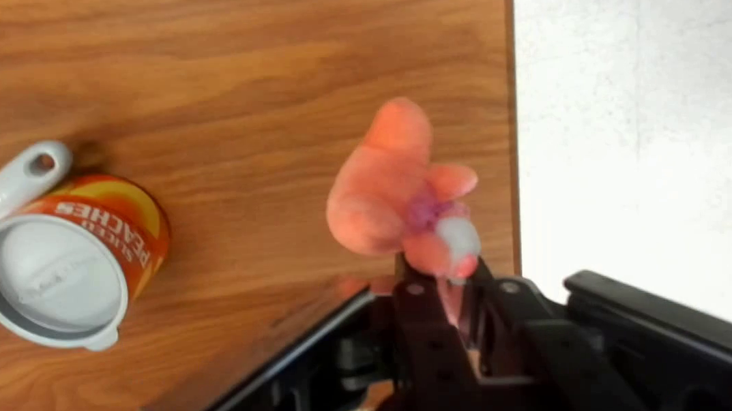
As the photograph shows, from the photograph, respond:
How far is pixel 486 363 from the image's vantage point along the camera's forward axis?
0.130 meters

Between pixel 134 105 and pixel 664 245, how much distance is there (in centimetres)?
119.4

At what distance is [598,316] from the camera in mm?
117

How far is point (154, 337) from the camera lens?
290 mm

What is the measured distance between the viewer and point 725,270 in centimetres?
115.9

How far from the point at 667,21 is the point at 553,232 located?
46.2 cm

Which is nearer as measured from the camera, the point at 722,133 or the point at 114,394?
the point at 114,394

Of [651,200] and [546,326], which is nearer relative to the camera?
[546,326]

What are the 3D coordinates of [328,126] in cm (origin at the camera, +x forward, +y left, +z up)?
(24.7, 1.9, 3.9)

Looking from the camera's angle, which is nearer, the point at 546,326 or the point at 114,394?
the point at 546,326

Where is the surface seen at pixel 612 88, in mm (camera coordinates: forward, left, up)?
(1022, -494, 235)

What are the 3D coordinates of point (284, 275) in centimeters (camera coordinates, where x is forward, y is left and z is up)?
(27.6, 4.5, -3.9)

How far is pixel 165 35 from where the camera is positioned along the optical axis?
0.231 m

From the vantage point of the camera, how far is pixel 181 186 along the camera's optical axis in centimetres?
25.7

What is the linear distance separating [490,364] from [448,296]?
2.3 cm

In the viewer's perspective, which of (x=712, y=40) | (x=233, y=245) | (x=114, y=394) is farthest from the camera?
(x=712, y=40)

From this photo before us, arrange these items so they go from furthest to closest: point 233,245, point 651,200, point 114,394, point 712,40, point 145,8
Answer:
point 651,200, point 712,40, point 114,394, point 233,245, point 145,8

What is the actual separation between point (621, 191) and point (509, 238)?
95.7cm

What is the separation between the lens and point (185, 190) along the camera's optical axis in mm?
257

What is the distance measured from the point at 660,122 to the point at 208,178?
1.054 m

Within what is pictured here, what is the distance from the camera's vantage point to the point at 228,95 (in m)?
0.241

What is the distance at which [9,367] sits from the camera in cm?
29.6

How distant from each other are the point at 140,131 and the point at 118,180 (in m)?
0.027
